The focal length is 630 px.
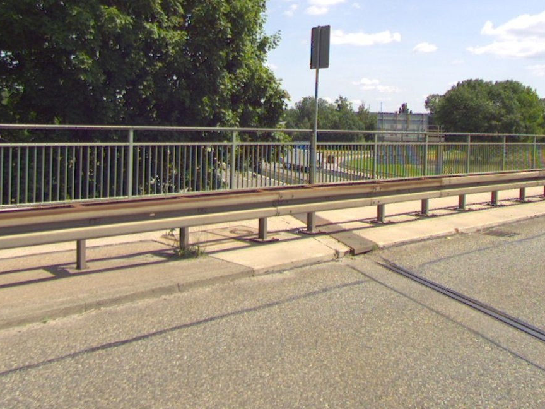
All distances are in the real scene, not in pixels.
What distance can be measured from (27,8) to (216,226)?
743cm

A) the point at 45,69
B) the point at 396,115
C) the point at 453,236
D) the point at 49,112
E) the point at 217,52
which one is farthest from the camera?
the point at 396,115

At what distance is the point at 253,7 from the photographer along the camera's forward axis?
12990 millimetres

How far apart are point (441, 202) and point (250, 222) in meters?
4.57

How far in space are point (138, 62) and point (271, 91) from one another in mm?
4326

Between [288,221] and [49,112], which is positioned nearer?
[288,221]

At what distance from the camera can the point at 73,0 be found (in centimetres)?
1136

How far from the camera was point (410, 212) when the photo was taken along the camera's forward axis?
35.6ft

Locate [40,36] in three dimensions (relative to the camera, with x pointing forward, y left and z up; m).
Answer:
(13.32, 5.20, 3.61)

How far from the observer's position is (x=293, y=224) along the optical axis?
30.0 feet

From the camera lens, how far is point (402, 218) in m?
10.2

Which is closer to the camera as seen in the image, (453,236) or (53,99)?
(453,236)

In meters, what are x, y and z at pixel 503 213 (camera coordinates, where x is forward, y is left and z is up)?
(11.36, -3.90, -0.11)

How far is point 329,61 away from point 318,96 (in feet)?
2.50

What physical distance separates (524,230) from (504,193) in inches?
175

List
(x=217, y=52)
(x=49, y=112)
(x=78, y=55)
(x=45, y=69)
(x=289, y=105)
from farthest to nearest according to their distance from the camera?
(x=289, y=105), (x=49, y=112), (x=217, y=52), (x=45, y=69), (x=78, y=55)

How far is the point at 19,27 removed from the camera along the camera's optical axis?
38.3ft

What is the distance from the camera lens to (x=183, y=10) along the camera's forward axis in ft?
42.9

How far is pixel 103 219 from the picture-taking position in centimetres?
592

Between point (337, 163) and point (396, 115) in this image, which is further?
point (396, 115)

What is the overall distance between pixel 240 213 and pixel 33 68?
30.1ft

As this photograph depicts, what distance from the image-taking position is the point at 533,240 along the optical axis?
9161 millimetres

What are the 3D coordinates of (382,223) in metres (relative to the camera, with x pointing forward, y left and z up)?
(9.59, -1.59, -0.25)
